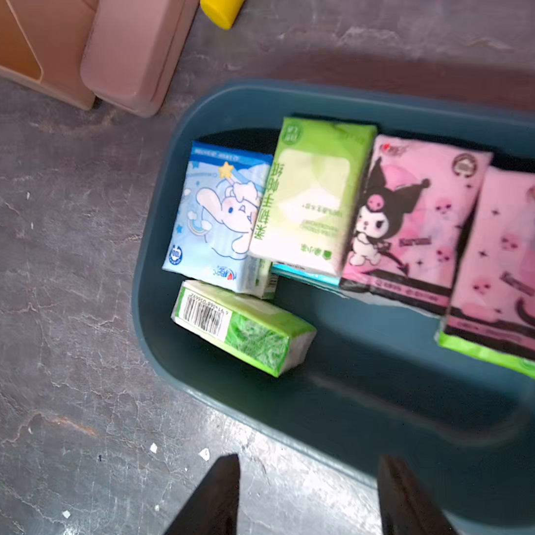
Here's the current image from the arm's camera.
Prompt: To get the blue pack near column 217, row 218 to the flat pink case near column 129, row 50, which way does it have to go in the frame: down or up?
Response: Up.

Prompt: Tell me whether the dark teal storage box near column 476, row 457 needs to go down or up in the image to reach the flat pink case near column 129, row 50.
Response: Up.

Prompt: Horizontally in the photo, is the path from the dark teal storage box near column 476, row 457 to the blue pack near column 217, row 218 to the right or to the left?
Response: Left.

Prompt: Does the flat pink case near column 129, row 50 sit left of your fingertips?
Response: Yes.

